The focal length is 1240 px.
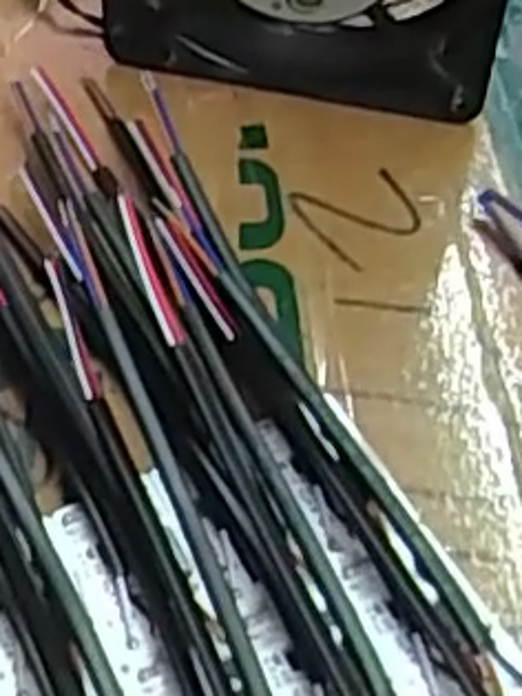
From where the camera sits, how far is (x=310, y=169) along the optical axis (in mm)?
369

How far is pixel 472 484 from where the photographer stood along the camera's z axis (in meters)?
0.309

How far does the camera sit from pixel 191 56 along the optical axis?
388 mm

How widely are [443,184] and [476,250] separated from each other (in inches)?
0.96

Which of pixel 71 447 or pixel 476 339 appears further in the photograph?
pixel 476 339

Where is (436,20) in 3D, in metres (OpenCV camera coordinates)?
(0.055, -0.101, 0.379)

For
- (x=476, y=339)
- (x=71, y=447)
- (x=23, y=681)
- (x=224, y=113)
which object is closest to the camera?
(x=23, y=681)

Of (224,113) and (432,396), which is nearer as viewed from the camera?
(432,396)

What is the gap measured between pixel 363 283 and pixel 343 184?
36 mm

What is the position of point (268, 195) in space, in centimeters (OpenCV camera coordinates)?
(0.2, -4.5, 36.2)

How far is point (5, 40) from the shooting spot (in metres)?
0.398

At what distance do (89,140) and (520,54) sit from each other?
0.483ft

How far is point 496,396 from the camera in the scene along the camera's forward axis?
324 mm

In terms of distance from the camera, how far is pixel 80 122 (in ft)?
1.227

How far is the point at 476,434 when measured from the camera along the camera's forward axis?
0.317 metres

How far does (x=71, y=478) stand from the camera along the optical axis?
30.1cm

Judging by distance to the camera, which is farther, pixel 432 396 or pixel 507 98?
pixel 507 98

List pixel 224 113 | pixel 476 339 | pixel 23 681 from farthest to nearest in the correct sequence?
1. pixel 224 113
2. pixel 476 339
3. pixel 23 681

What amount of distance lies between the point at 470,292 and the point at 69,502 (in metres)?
0.123

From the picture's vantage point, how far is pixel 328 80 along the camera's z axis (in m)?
0.391

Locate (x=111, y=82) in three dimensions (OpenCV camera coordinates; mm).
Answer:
(-47, -85, 389)

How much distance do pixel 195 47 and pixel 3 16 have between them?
0.072 meters

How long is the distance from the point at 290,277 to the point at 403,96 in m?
0.078
